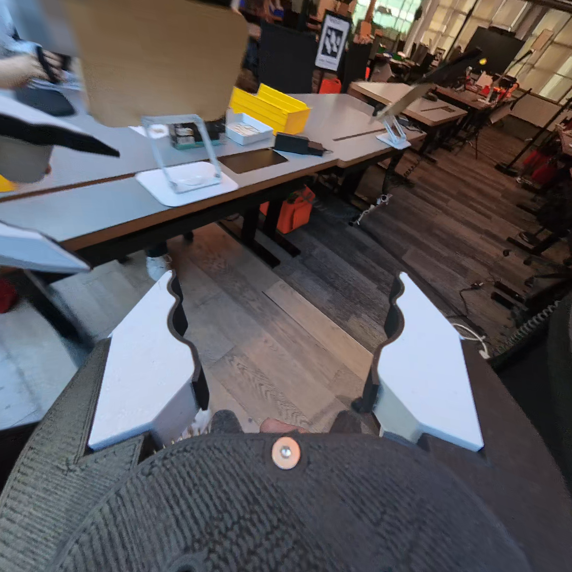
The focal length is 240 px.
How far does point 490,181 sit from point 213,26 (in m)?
4.93

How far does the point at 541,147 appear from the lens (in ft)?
15.70

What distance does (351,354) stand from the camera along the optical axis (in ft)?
4.28

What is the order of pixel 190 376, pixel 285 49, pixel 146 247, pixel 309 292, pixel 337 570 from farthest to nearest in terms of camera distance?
pixel 285 49
pixel 309 292
pixel 146 247
pixel 190 376
pixel 337 570

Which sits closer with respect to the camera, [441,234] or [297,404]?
[297,404]

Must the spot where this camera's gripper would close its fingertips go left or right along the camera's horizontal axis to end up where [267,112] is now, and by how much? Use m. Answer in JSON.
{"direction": "left", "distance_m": 0.074}

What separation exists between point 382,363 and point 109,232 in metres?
0.61

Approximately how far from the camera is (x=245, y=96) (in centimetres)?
98.6

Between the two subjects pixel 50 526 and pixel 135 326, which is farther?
pixel 135 326

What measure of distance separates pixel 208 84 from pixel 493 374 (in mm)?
755

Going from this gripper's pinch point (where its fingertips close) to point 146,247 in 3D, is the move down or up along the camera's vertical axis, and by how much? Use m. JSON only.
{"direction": "up", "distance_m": 0.090}

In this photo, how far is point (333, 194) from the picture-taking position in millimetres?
2394

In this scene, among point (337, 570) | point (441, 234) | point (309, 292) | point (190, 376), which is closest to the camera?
point (337, 570)

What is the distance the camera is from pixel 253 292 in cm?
140.4

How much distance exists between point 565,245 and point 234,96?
4.17 meters

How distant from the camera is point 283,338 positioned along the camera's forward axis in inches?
49.82

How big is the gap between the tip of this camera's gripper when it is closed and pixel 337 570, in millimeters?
130

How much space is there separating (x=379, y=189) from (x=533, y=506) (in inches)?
121.47

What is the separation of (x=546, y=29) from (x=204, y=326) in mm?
8070

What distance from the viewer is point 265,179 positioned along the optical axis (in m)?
0.78

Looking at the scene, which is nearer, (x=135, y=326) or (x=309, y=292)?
(x=135, y=326)

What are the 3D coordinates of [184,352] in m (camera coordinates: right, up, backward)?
(-0.032, -0.021, -0.076)

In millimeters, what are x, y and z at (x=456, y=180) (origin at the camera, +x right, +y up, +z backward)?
(2506, 1550, -3533)

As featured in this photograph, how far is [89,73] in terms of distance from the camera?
0.42 m

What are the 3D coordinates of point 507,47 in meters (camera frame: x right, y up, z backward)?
(4.438, 4.772, -4.808)

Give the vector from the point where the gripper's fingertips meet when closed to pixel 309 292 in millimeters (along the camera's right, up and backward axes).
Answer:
(147, -55, -1356)

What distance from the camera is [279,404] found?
106.1cm
